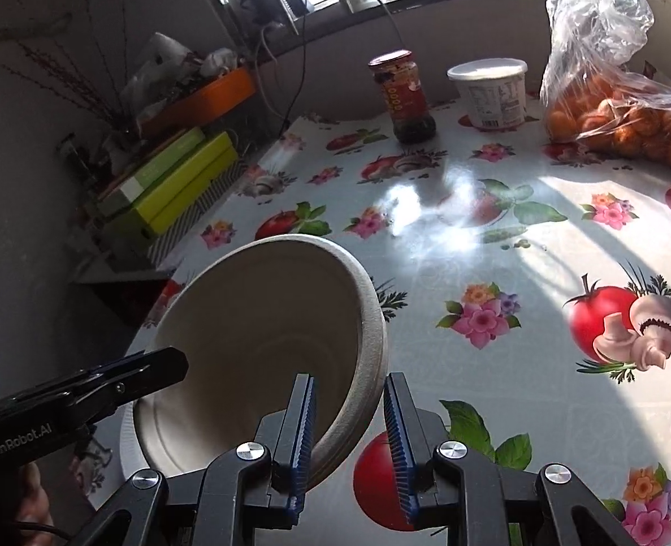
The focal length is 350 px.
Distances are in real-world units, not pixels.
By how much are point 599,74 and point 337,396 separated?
440 mm

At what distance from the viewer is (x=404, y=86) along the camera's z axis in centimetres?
42.6

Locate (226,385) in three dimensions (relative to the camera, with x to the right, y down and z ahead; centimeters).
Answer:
(-6.3, 6.3, 18.4)

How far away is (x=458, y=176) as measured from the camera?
37.0 centimetres

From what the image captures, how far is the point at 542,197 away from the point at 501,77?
0.631ft

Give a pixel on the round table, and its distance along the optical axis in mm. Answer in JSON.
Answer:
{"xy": [516, 306], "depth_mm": 221}

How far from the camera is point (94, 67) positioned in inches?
27.62

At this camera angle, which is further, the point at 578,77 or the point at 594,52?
the point at 578,77

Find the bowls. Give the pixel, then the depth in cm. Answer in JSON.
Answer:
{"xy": [278, 329], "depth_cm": 18.7}

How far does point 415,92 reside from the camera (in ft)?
1.424

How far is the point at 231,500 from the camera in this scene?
2.30 inches

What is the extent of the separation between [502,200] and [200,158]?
1.851 ft

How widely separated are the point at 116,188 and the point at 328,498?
0.638 m

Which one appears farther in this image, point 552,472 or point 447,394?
point 447,394

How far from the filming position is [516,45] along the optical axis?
1.581 feet

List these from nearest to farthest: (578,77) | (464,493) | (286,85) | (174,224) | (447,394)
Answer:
(464,493) < (447,394) < (578,77) < (174,224) < (286,85)

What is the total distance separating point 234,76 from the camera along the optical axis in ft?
2.225

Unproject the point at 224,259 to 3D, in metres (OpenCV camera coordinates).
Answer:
(-0.061, -0.008, 0.184)

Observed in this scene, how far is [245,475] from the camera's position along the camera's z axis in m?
0.068
